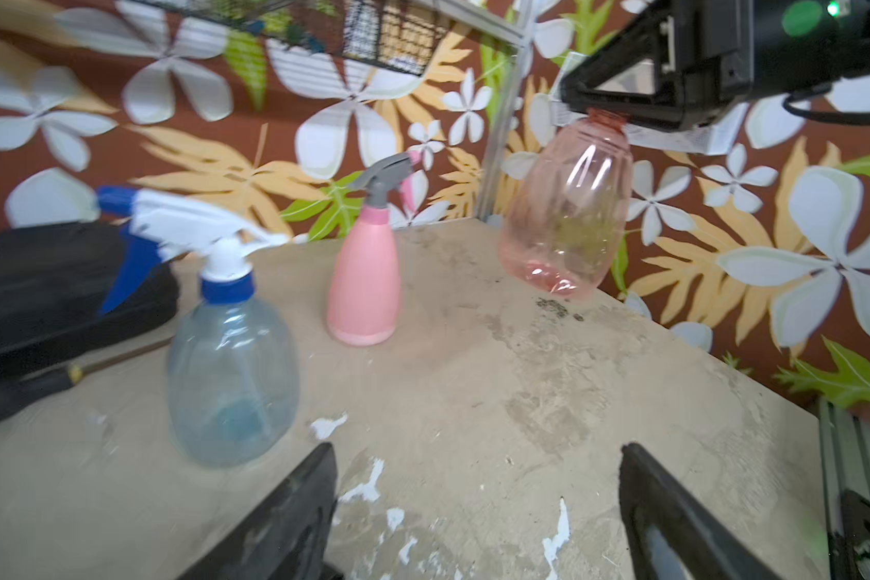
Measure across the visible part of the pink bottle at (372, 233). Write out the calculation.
Actual span: about 19.6 cm
Edge pixels: (357, 345), (383, 159)
Span in the image = sqrt((383 - 357)^2 + (345 - 159)^2) = 188 px
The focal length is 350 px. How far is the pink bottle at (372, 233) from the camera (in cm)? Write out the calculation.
Distance from the camera = focal length * actual span / span in the image = 350 * 19.6 / 188 = 36.5 cm
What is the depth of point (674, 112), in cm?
20.6
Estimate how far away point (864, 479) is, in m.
0.413
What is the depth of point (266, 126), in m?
0.497
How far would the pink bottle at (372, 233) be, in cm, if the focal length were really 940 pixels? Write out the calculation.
Distance from the camera = focal length * actual span / span in the image = 940 * 19.6 / 188 = 98.0 cm
